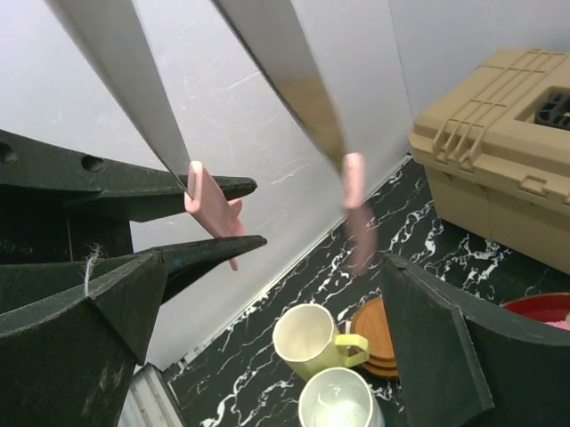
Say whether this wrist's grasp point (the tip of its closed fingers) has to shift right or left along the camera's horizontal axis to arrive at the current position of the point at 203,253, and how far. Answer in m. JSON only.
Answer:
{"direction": "left", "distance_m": 0.032}

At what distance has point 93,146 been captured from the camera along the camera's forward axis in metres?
0.506

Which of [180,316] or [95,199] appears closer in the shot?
[95,199]

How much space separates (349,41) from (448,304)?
0.687m

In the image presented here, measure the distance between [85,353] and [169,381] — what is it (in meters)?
0.639

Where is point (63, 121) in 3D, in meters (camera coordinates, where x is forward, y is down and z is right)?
(0.477, -0.114, -0.273)

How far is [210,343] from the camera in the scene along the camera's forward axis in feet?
2.226

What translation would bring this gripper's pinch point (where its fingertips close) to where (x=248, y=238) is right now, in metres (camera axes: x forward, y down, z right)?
(0.047, -0.006, -0.013)

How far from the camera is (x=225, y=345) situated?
2.165ft

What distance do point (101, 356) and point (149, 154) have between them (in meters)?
0.492

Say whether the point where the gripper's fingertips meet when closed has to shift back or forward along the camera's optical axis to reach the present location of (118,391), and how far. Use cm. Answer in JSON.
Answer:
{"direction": "back", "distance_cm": 4.0}

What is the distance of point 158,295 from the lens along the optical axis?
0.144m

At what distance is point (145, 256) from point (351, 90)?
66.5 centimetres

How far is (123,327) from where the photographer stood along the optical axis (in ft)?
0.371

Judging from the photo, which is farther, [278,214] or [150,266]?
[278,214]

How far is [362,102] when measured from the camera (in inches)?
29.93

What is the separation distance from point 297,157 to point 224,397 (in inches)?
16.54

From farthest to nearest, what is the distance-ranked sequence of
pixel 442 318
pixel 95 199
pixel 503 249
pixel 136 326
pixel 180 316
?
1. pixel 180 316
2. pixel 503 249
3. pixel 95 199
4. pixel 136 326
5. pixel 442 318

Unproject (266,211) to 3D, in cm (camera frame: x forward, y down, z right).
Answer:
(71.3, -0.4, -3.4)

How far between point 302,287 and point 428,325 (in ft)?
1.958

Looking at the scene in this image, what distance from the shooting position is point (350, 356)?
512 mm

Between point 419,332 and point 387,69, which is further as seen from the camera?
point 387,69

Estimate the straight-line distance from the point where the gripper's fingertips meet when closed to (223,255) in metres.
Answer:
0.050

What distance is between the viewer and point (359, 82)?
2.412ft

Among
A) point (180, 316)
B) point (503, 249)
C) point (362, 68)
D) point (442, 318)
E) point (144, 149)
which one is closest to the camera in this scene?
point (442, 318)

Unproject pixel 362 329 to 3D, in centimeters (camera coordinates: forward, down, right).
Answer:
(53.6, 16.2, 10.9)

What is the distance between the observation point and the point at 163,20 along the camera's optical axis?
502mm
